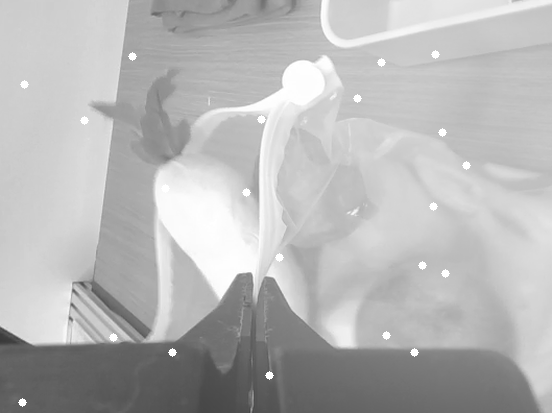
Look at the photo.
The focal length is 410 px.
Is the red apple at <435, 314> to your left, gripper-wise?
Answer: No
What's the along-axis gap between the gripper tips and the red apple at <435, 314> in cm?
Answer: 1.7
